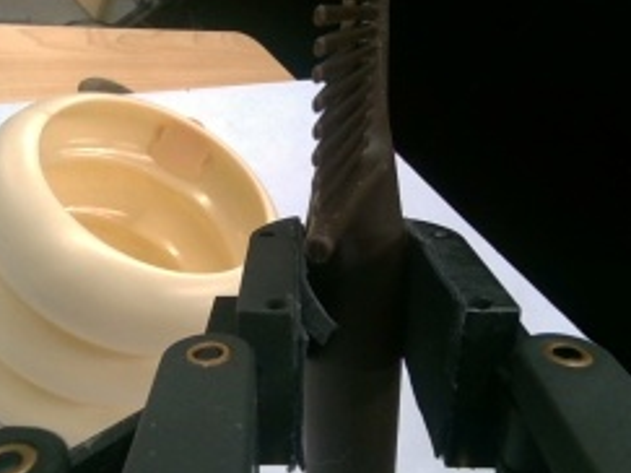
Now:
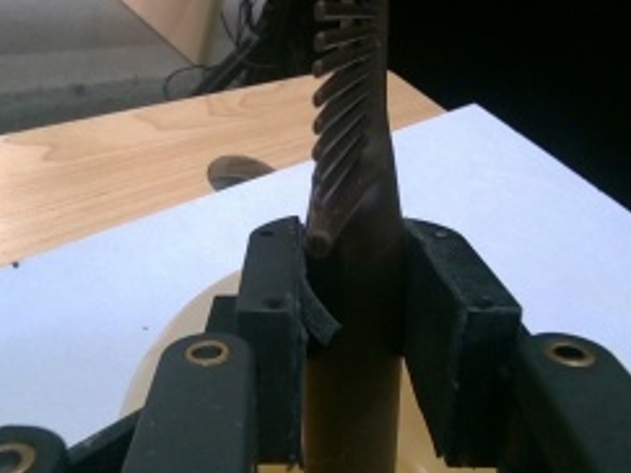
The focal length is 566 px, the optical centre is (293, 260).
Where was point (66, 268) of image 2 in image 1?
out of view
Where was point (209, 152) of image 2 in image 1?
[82, 71]
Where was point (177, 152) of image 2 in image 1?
[54, 66]
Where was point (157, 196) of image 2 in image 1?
[31, 95]
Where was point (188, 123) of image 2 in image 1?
[67, 46]
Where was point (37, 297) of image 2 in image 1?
out of view
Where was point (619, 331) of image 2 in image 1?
hidden
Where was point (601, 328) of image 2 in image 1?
hidden
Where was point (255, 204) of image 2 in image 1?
hidden
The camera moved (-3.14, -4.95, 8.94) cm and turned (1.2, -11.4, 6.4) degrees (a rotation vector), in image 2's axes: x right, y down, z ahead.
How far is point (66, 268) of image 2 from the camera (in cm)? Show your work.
Same point in image 1: out of view, so can't triangulate
Estimated depth ≈ 22.5 cm
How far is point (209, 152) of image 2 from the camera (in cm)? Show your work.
Same point in image 1: (82, 71)
Lens distortion: small
Corrected for the turn = (82, 71) rotated by (-1.2, 11.4, -6.4) degrees = (186, 111)
Parallax in y = 111 - 152 = -41 px
Pixels from centre = 111 - 260 = -149 px
Depth = (focal length · move down - pixels from centre · move ahead) / parallax = (566 · (-4.95) - (-149) · 8.94) / (-41) = (-2801.7 - (-1332.06)) / (-41) = -1469.64 / (-41) = 35.8 cm
